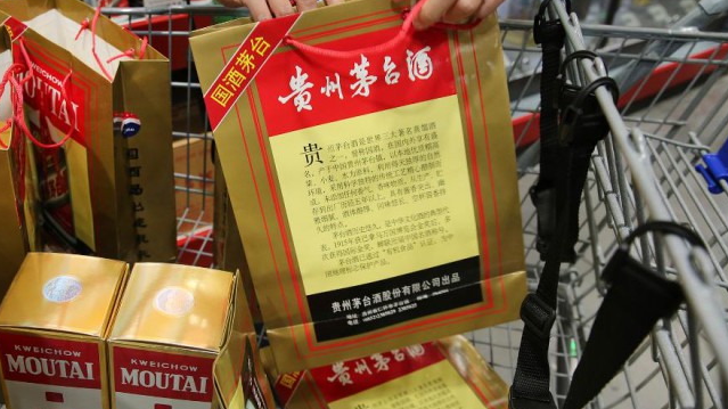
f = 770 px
Operator: Now find how far the black strap at (547, 121) is from the gold paper bag with white logo at (366, 176). Report lengths in m. A rough figure will do. Reply in plain English.
Robot: The gold paper bag with white logo at (366, 176) and the black strap at (547, 121) sit about 0.15 metres from each other.
Operator: Now find how far the spot at (74, 116) is from the spot at (366, 268). Report lengths in m. A rough figure will do. Reply in plain English.
Robot: The spot at (366, 268) and the spot at (74, 116) sit about 0.28 metres from each other.
Operator: Now find how far the spot at (99, 95) is from the twisted red cord at (383, 47). Report lengths in m. A rough figure will do. Reply in plain English.
Robot: The twisted red cord at (383, 47) and the spot at (99, 95) sit about 0.24 metres from each other.
Operator: How far away does the black strap at (547, 121) sit from the point where this was shot in m? A rough figure will do. Reply in plain English.
Robot: The black strap at (547, 121) is at a depth of 0.62 metres.
